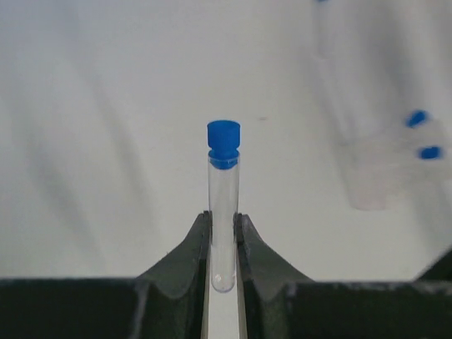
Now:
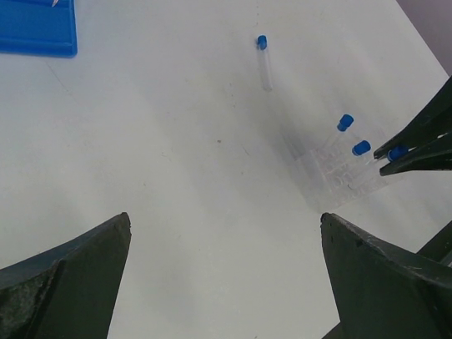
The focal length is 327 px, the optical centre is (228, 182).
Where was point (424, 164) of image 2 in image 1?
moved
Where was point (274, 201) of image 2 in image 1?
[316, 196]
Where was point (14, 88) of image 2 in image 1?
[17, 30]
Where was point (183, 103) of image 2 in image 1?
[227, 68]
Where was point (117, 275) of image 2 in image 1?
on the gripper
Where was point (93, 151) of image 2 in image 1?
[119, 125]
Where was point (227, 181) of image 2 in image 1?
[268, 170]
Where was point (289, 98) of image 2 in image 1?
[345, 71]
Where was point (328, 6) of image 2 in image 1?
out of view
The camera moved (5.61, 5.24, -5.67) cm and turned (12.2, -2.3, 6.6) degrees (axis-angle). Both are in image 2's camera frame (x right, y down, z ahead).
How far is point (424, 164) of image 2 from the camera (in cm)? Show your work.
Same point in image 1: it moved, so can't triangulate
Estimated depth: about 29.9 cm
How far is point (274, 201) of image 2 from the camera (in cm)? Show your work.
Same point in image 1: (316, 196)
Lens distortion: small
With the camera's turn undone = (316, 196) rotated by (-12.2, 2.3, -6.6) degrees = (338, 256)
Parallax in x = 338 - 274 = 64 px
Pixels from centre = 338 - 228 = 110 px
Depth = (focal length * move right - pixels from centre * move ahead) / parallax = (327 * 5.61 - 110 * (-5.67)) / 64 = (1834.47 - (-623.7)) / 64 = 2458.17 / 64 = 38.4 cm
